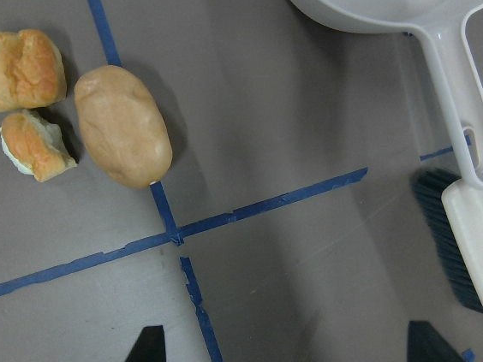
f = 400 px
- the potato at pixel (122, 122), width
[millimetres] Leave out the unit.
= 57
